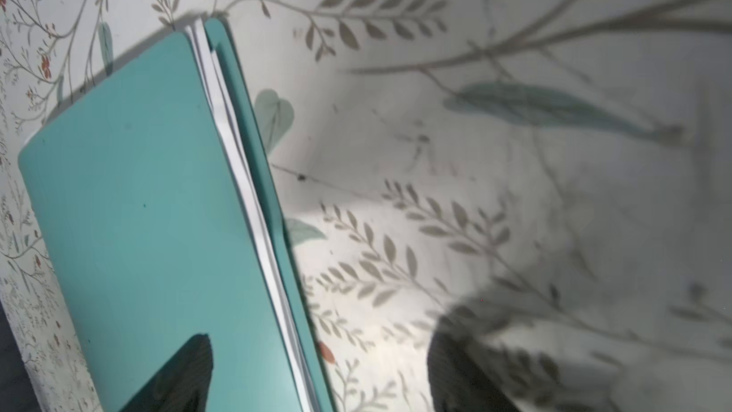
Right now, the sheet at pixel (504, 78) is 8.8 cm from the gripper tips.
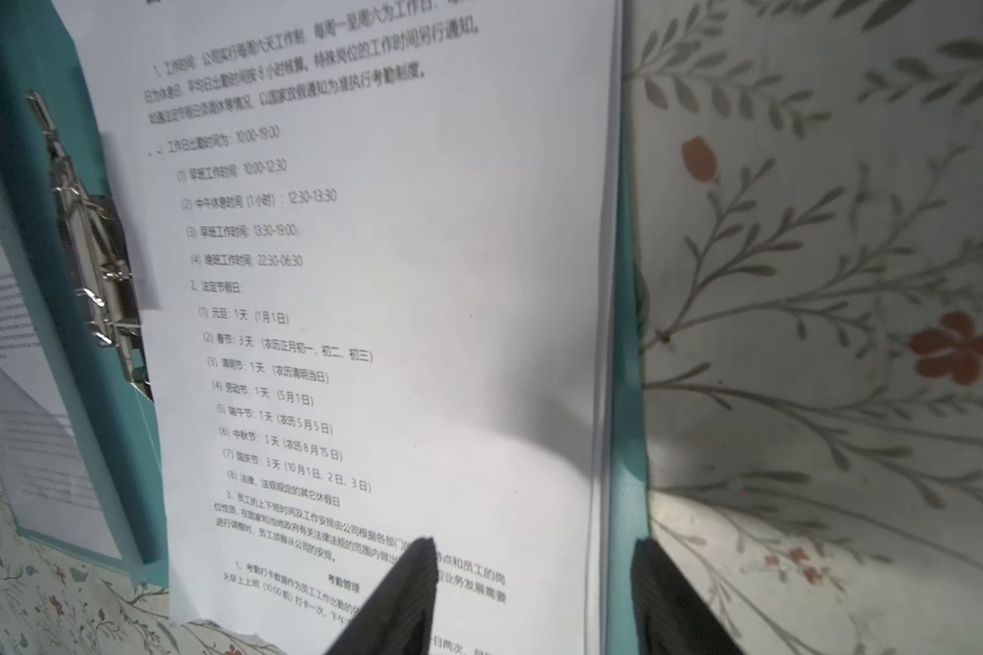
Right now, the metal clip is 20.8 cm from the gripper tips.
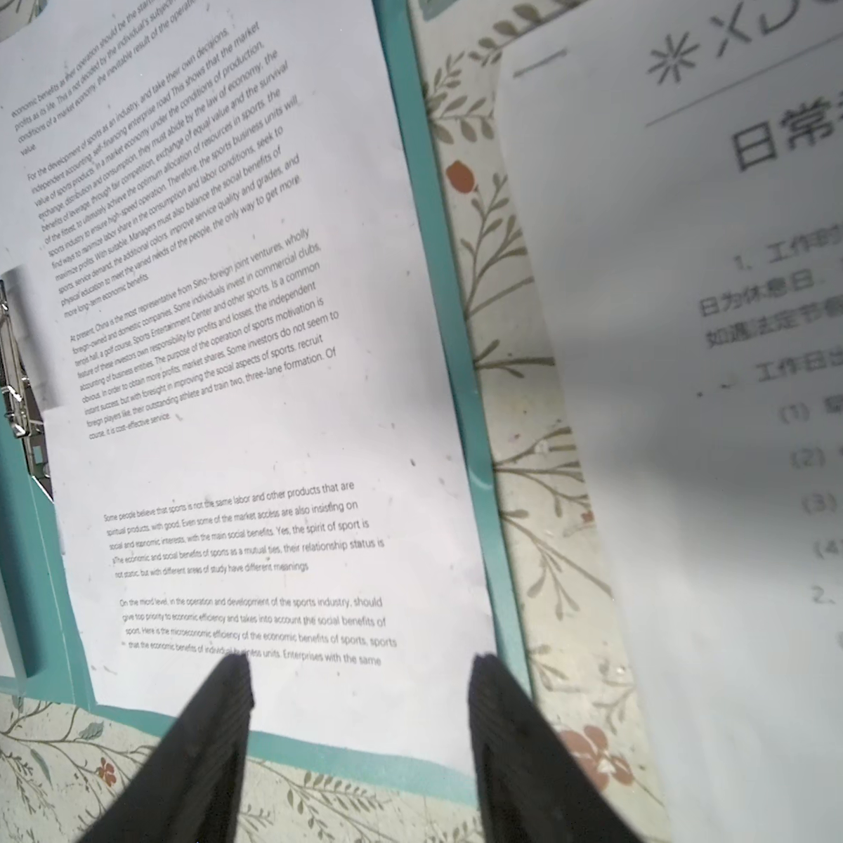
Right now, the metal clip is 23.1 cm from the gripper tips.
